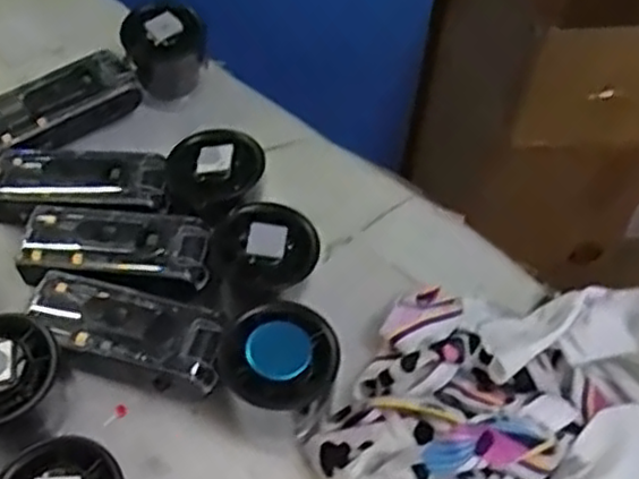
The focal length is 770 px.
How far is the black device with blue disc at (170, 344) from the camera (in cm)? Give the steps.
Edge pixels: (45, 274), (333, 385)
True span ≈ 16.5 cm
Apparent span = √((333 − 45)² + (385 − 274)²) = 309 px
Distance = focal length × true span ÷ apparent span = 770 × 16.5 ÷ 309 = 41.1 cm
